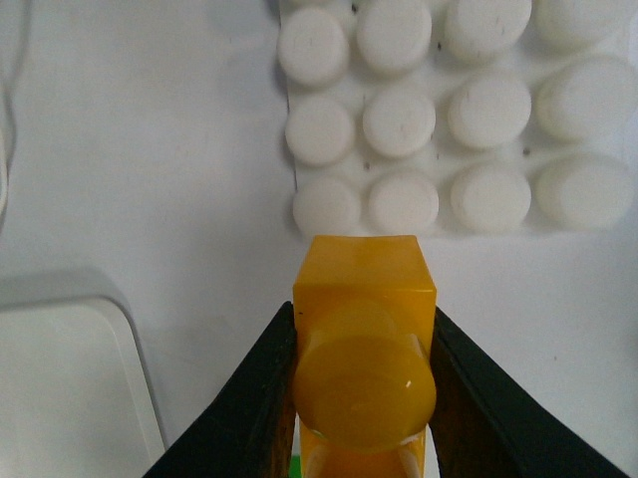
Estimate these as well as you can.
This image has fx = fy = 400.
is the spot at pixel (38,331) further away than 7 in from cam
Yes
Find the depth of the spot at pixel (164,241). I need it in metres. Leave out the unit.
0.213
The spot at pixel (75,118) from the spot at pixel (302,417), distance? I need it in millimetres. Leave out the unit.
212
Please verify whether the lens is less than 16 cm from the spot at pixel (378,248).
Yes
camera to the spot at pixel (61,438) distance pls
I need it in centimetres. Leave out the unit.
24.1
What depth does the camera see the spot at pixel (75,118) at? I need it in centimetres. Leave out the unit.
21.2
